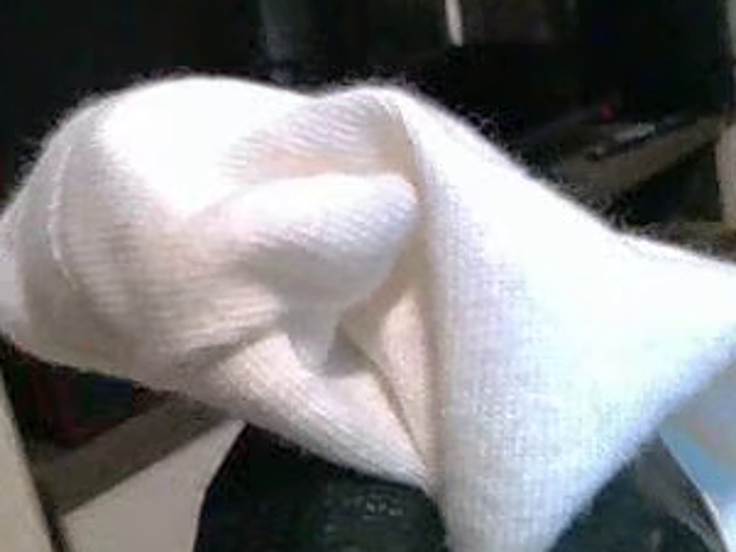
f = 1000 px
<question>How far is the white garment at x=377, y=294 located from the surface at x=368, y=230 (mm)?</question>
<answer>5 millimetres</answer>
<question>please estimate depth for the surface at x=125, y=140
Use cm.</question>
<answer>7.2 centimetres</answer>
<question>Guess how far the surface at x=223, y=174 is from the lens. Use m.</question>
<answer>0.071 metres</answer>
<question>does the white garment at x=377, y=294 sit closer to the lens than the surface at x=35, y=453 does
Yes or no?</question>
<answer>yes</answer>
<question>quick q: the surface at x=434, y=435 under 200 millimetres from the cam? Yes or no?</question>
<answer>yes</answer>
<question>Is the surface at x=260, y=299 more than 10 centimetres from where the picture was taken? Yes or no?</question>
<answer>no</answer>
